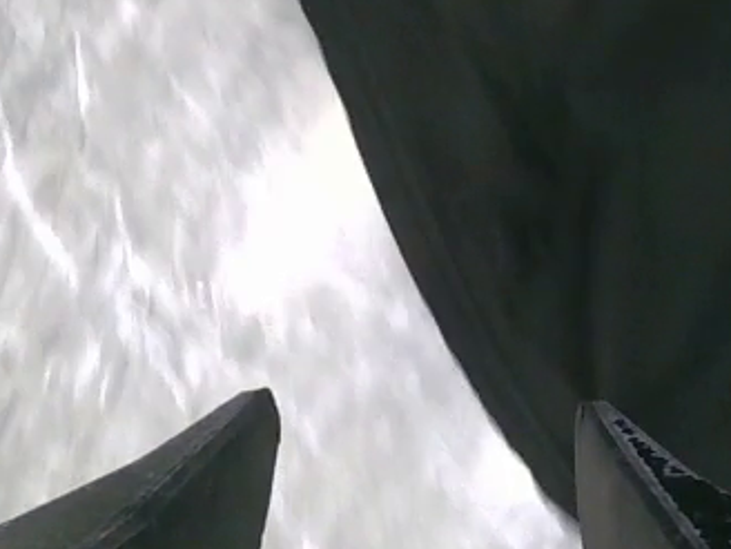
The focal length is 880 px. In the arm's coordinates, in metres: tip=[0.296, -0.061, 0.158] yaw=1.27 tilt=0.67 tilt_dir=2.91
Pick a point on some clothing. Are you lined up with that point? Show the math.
Clothing: at (663, 30)
Going straight down, the gripper lands at: (468, 273)
Gap right in the image: about 0.058 m
Gap up in the image: about 0.079 m
Image right, in the arm's axes = (cos(yaw), sin(yaw)) = (cos(1.27), sin(1.27)) = (0.296, 0.955)
Image up, in the arm's axes = (-sin(yaw), cos(yaw)) = (-0.955, 0.296)
Move = gap right * image right + gap up * image up = 0.058 * (0.296, 0.955) + 0.079 * (-0.955, 0.296) = (-0.058, 0.079) m
Target = tip + move = (0.296, -0.061) + (-0.058, 0.079) = (0.238, 0.018) m
Length of the move = sqrt((-0.058)^2 + 0.079^2) = 0.098 m
Lined up (within 0.02 m)? 0.098 >= 0.02, so no
